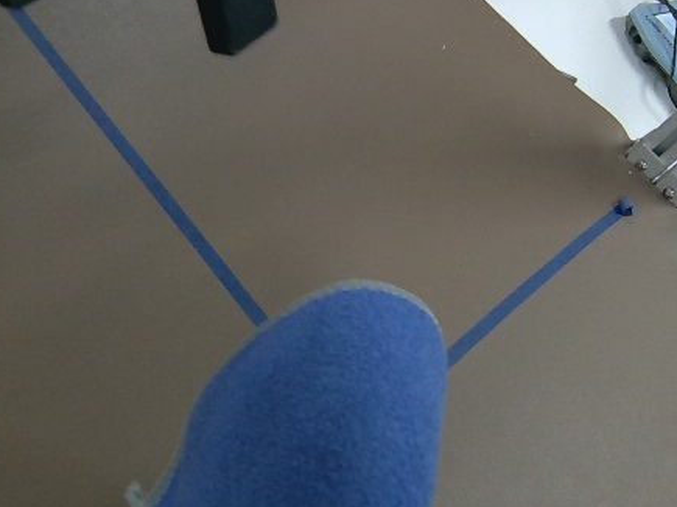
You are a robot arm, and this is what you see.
(1) Find the depth of the point at (397, 3). Roughly is fine. Reply in plain English.
Solution: 0.65 m.
(2) Distance between the point at (69, 185) and the point at (11, 409) please
Roughly is fine. Reply in plain English.
Solution: Approximately 0.14 m.
(3) Is the point at (27, 188) in excess of 0.2 m from the lens?
Solution: yes
(4) Find the depth of the point at (452, 78). Roughly is fine. Reply in plain English.
Solution: Roughly 0.62 m.
(5) Say the depth of the point at (361, 44). Roughly is fine. Reply in plain English.
Solution: Approximately 0.60 m.
(6) What is the distance between the camera and the point at (69, 185)? Roughly is fine. Reply in plain English.
Solution: 0.44 m, roughly.
(7) How big is the depth gap between the point at (175, 314) and the point at (11, 409)? Roughly is fine. Reply in plain English.
Solution: 0.06 m behind.
(8) What is the Euclidean distance between the point at (361, 44) and the point at (175, 314)? Roughly is fine. Reply in plain English.
Solution: ~0.30 m
